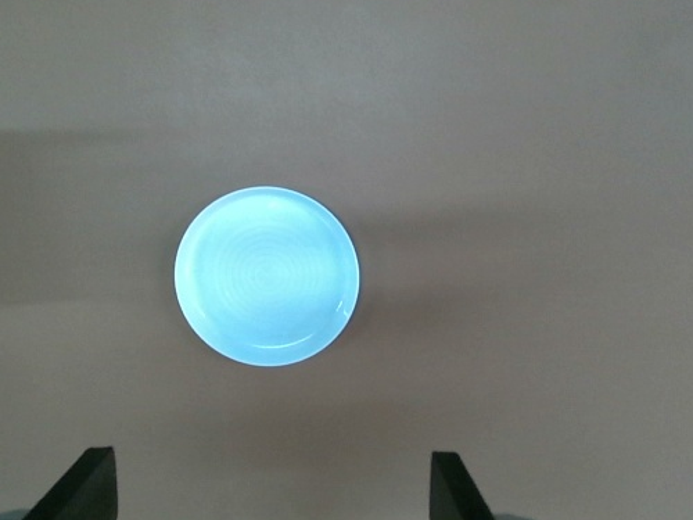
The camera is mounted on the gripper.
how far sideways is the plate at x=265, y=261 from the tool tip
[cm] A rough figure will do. 4 centimeters left
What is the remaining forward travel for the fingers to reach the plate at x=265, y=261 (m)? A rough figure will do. approx. 0.40 meters
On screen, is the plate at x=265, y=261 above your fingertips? yes
